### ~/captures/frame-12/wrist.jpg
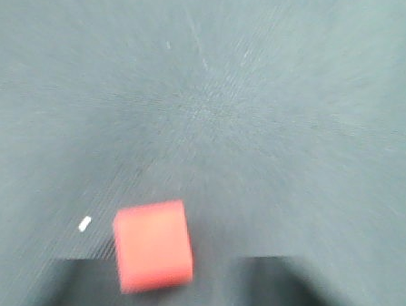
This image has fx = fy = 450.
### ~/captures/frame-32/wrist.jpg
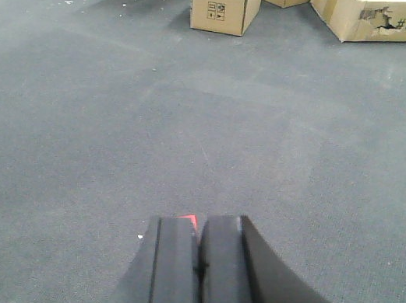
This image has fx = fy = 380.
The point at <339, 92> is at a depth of 62.7 cm.
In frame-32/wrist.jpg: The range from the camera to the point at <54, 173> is 46.1 cm.
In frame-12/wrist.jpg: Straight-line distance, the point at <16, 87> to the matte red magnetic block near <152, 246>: 15.2 cm.
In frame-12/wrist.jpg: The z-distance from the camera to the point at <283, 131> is 29.8 cm.
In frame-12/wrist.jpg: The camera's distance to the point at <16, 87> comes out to 29.6 cm.
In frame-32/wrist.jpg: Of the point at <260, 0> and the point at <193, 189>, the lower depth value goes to the point at <193, 189>.
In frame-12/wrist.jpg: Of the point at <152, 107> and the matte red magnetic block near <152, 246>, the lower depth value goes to the matte red magnetic block near <152, 246>.
